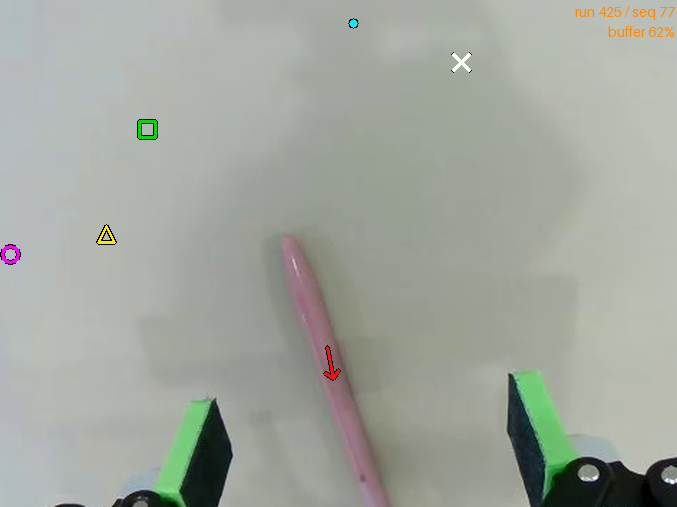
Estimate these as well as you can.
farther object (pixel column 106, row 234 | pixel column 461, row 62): pixel column 106, row 234
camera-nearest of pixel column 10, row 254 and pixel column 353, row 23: pixel column 353, row 23
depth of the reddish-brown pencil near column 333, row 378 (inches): 7.1
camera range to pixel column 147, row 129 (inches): 6.4
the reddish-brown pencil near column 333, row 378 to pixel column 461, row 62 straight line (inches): 4.5
